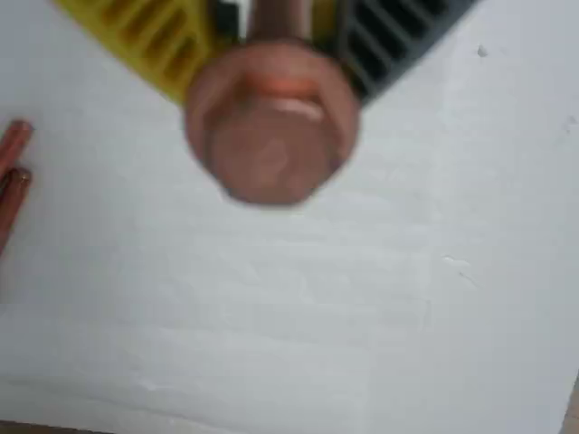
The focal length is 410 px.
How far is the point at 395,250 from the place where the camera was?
29.3cm

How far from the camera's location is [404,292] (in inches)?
11.53

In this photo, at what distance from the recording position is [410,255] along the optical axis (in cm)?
29.3

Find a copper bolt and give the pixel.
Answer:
(272, 136)
